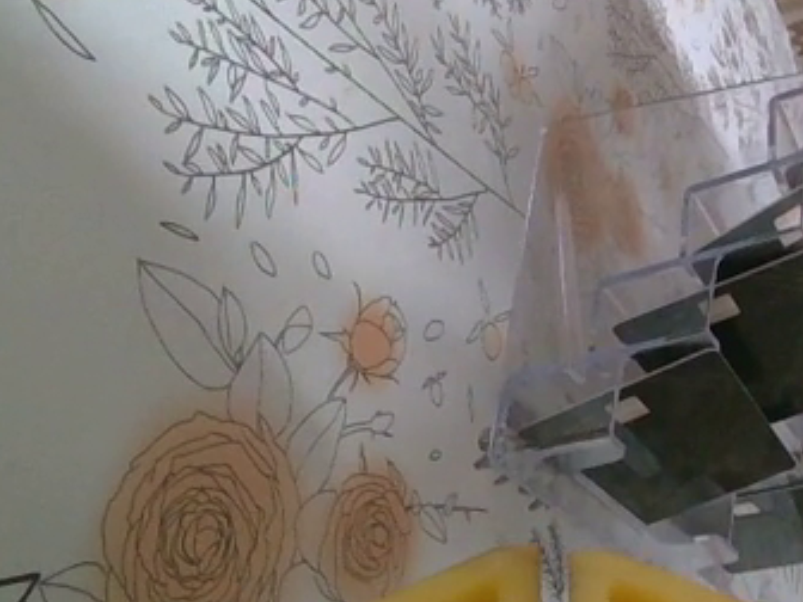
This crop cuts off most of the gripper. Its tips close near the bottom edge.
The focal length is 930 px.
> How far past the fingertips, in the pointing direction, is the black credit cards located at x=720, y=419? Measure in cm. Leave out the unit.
13.3
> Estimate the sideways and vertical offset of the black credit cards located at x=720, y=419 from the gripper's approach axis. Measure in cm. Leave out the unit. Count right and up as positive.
(4.6, -7.5)
